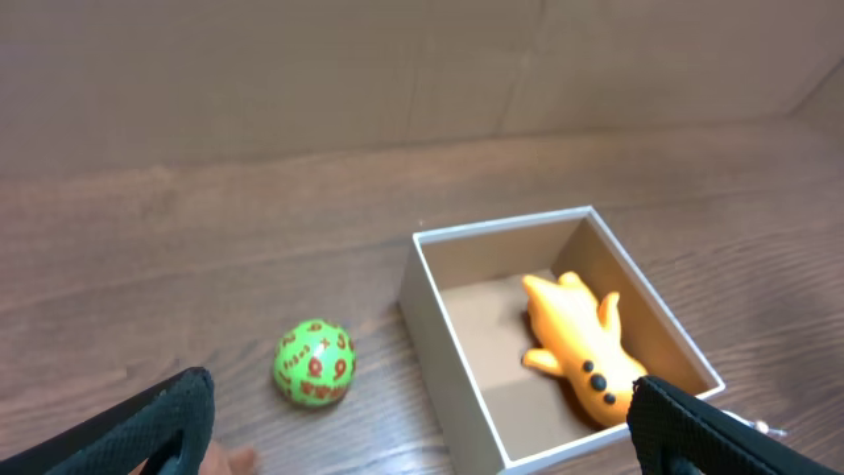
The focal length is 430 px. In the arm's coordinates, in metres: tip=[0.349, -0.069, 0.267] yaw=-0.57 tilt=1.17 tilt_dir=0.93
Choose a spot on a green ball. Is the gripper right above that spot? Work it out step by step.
Green ball: pixel (314, 367)
Where the gripper would land: below the picture
Offset right in the picture ≈ -0.045 m
Offset up in the picture ≈ 0.096 m
Picture right, in the arm's axes = (cos(yaw), sin(yaw)) = (cos(-0.57), sin(-0.57)) = (0.842, -0.540)
Picture up, in the arm's axes = (-sin(yaw), cos(yaw)) = (0.540, 0.842)
Move = offset right × picture right + offset up × picture up = -0.045 × (0.842, -0.540) + 0.096 × (0.540, 0.842) = (0.014, 0.105) m
Target = tip + move = (0.349, -0.069) + (0.014, 0.105) = (0.363, 0.036) m
Length of the move = √(0.014² + 0.105²) = 0.106 m
Lined up (within 0.02 m)? 0.106 ≥ 0.02, so no
